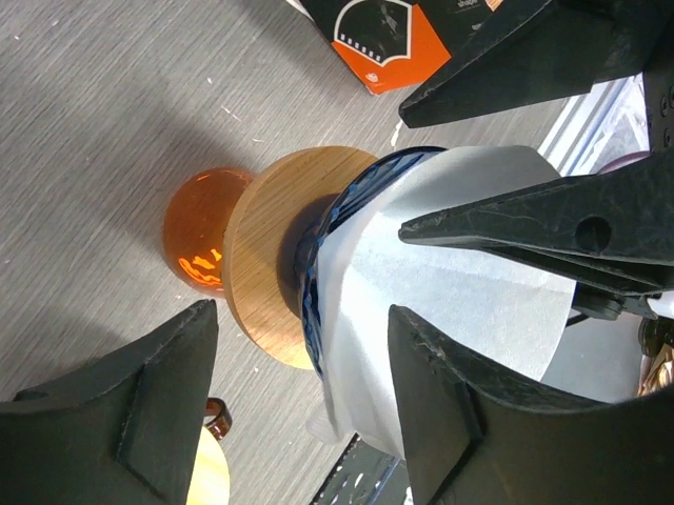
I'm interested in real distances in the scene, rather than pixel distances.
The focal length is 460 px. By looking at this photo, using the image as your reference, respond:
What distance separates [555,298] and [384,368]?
76 millimetres

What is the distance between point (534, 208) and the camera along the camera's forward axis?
4.53 inches

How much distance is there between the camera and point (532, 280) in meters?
0.17

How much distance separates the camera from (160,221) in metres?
0.29

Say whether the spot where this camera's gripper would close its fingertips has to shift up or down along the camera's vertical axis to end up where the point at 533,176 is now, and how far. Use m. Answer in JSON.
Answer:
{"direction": "up", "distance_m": 0.042}

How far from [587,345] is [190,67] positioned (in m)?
0.59

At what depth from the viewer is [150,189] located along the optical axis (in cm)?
28.4

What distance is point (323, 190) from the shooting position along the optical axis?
0.629ft

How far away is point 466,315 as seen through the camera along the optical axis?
0.542 feet

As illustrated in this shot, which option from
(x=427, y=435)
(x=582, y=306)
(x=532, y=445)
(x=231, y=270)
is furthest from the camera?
(x=582, y=306)

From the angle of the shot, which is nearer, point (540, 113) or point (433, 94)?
point (433, 94)

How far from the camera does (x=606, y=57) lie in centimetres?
13.7

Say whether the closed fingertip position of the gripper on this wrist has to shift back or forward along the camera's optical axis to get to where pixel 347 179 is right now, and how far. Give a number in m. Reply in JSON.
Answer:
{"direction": "forward", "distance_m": 0.049}

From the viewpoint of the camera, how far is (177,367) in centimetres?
10.1

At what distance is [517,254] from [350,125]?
0.24m

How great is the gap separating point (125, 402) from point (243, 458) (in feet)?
1.03

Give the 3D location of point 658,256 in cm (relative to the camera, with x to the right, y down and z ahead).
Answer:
(5.7, 0.1, 8.4)

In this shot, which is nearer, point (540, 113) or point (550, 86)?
point (550, 86)

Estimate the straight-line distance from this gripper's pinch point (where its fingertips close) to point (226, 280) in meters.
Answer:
0.04

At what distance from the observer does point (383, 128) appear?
383 mm

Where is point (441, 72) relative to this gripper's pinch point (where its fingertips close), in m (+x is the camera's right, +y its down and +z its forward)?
(0.046, -0.078, 0.002)

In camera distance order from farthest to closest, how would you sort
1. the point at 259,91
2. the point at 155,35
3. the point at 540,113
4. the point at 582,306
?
1. the point at 540,113
2. the point at 582,306
3. the point at 259,91
4. the point at 155,35

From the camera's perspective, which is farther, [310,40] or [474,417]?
[310,40]

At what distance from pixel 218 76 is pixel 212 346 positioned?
220mm

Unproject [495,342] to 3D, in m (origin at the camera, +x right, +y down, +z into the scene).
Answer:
(0.056, 0.032, 0.166)

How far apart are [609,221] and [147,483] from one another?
104 mm

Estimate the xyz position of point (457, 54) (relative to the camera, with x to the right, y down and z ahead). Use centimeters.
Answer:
(3.8, -6.2, 14.5)
